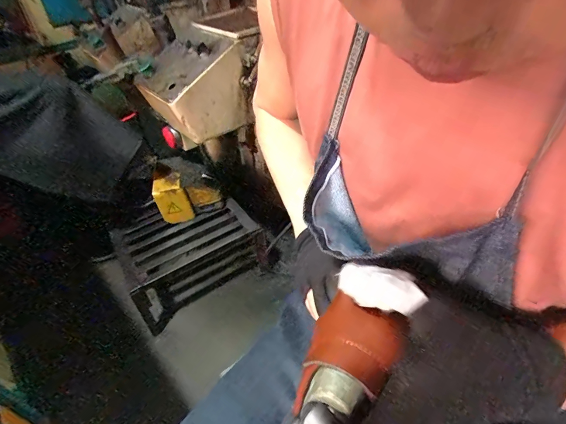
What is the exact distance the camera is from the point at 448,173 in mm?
226

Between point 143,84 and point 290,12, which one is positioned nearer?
point 290,12

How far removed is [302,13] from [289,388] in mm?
358

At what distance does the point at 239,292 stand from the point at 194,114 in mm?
757

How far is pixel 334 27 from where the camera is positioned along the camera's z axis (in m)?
0.242

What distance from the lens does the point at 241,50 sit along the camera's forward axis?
31.27 inches

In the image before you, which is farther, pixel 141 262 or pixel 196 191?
pixel 196 191

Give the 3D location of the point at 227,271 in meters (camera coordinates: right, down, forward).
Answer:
(-0.215, 0.232, 1.286)

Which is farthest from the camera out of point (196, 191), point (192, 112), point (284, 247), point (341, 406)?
point (284, 247)

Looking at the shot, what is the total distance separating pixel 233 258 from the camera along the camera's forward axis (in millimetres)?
1296

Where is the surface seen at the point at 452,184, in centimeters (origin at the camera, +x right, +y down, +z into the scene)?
(11.6, -1.9, 22.7)

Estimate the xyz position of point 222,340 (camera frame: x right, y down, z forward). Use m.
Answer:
(-0.237, 0.499, 1.295)

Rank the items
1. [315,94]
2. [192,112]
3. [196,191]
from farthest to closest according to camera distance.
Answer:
[196,191]
[192,112]
[315,94]

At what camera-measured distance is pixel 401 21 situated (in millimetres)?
211

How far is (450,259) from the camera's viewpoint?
214 mm

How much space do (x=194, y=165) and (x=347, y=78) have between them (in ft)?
3.529

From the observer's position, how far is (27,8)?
1.469m

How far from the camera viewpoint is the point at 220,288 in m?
1.270

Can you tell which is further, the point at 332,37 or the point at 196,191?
the point at 196,191

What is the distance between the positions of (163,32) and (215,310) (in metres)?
0.965

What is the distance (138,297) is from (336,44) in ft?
3.570

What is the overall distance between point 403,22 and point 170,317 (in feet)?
3.904

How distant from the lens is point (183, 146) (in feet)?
3.211
